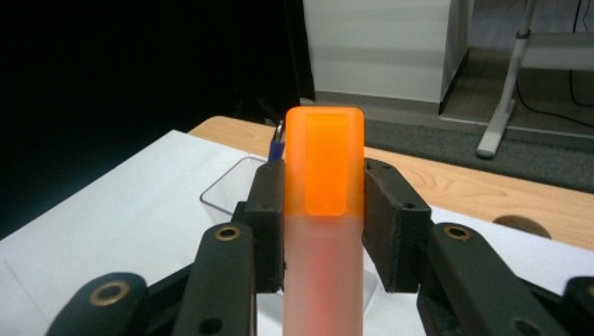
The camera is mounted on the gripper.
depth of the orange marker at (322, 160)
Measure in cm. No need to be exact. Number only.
9

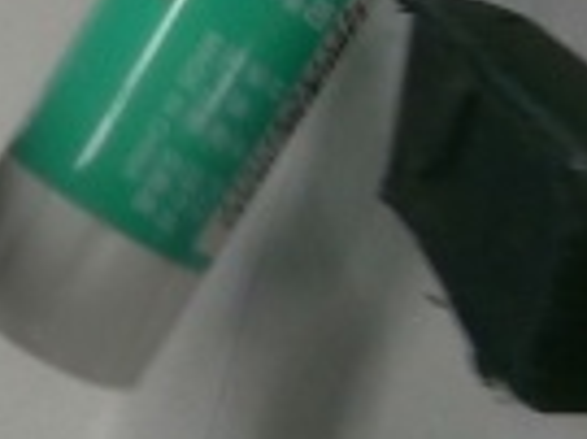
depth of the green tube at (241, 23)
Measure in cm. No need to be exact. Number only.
9

